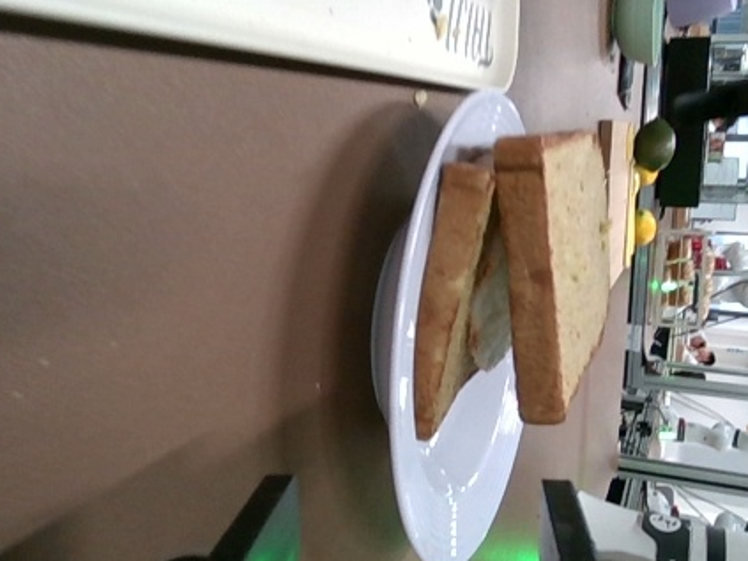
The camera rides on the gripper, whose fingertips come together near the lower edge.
Q: Would the tool's pointing direction hit within 3 centimetres of the plate seen at [450, 480]? (Y/N)
A: N
Q: How far ahead of the fingertips is the plate seen at [450, 480], measured along the gripper's pointing direction? Reply in plain English.
A: 15.0 centimetres.
